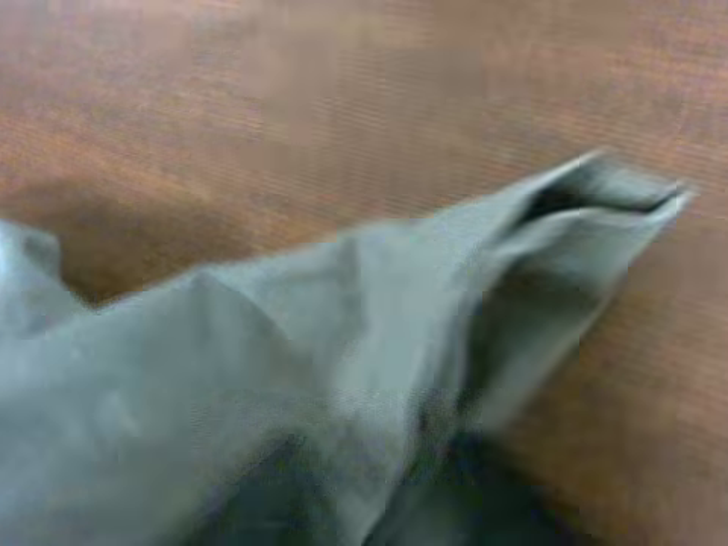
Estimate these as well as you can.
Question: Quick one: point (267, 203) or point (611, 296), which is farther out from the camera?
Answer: Point (267, 203)

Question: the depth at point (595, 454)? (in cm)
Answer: ~9.9 centimetres

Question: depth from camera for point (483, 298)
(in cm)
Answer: ~10.6 centimetres

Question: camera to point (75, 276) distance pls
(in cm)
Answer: ~17.2 centimetres

